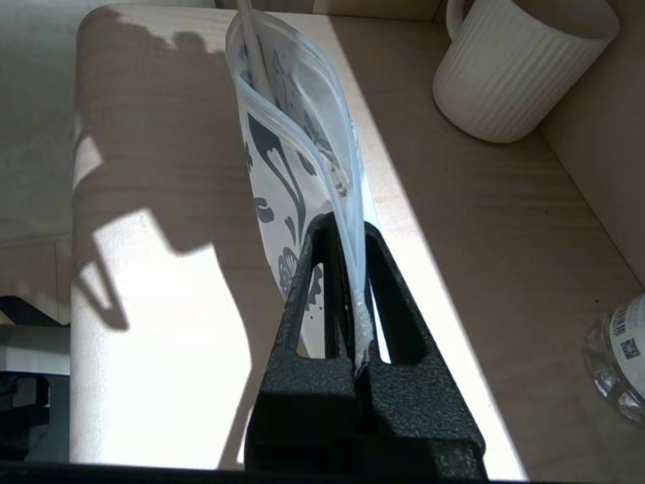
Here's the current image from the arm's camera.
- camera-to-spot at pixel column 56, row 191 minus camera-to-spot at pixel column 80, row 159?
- Seen from the camera, the spot at pixel column 56, row 191 lies further off than the spot at pixel column 80, row 159 by about 82.1 centimeters.
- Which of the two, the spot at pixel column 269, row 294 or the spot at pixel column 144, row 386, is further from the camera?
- From the camera's viewpoint, the farther of the spot at pixel column 269, row 294 and the spot at pixel column 144, row 386 is the spot at pixel column 269, row 294.
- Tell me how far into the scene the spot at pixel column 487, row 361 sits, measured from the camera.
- Seen from the camera, the spot at pixel column 487, row 361 lies at a depth of 24.6 centimeters.
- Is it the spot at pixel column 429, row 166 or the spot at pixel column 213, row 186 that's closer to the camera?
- Measured from the camera, the closer of the spot at pixel column 429, row 166 and the spot at pixel column 213, row 186 is the spot at pixel column 213, row 186.
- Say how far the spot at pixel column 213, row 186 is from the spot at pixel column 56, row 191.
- As the crow flies, the spot at pixel column 213, row 186 to the spot at pixel column 56, row 191 is 103.1 centimeters.
